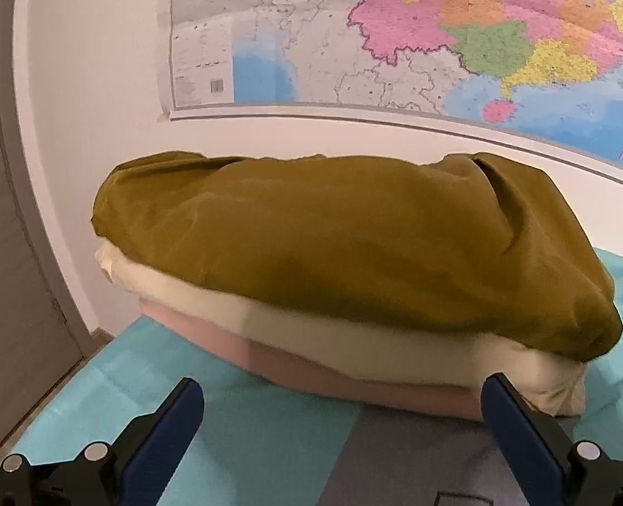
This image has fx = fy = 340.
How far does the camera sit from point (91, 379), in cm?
Roughly 23.9 cm from the viewpoint.

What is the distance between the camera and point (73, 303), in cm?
About 110.8 cm from the camera.

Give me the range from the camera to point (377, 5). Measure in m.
I'd estimate 0.323 m.

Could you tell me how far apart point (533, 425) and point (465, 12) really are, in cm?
Roughly 39.4 cm.

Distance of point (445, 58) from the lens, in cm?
Estimated at 32.1 cm.

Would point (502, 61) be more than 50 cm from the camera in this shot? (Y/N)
N

